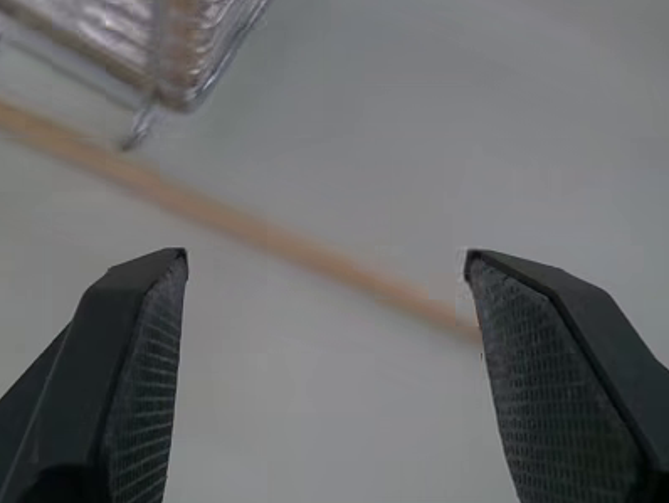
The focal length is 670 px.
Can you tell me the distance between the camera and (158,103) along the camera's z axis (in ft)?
0.664

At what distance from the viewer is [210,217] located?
203mm

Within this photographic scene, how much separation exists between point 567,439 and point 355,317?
0.131 meters

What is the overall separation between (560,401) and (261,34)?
186 millimetres

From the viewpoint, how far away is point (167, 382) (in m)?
0.085

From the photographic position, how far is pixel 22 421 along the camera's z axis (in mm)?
63

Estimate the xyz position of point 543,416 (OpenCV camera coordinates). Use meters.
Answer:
(0.024, 0.019, 0.080)

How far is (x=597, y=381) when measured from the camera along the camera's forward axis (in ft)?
0.226

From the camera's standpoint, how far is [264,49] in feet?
0.749

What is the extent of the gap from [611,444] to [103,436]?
48mm

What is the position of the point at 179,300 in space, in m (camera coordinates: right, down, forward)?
(-0.024, 0.007, 0.100)

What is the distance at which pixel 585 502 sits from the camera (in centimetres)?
7.1

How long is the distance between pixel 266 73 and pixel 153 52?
4.2 cm

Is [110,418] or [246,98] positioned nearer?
[110,418]

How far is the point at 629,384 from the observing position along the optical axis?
2.69 inches

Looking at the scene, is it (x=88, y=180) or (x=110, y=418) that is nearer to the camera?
(x=110, y=418)

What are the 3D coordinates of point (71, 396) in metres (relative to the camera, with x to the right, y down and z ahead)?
(-0.025, 0.014, 0.063)

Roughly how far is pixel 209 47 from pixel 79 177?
0.060 m

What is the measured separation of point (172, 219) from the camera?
0.199 meters

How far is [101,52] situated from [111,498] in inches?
6.30

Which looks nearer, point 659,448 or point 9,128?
point 659,448
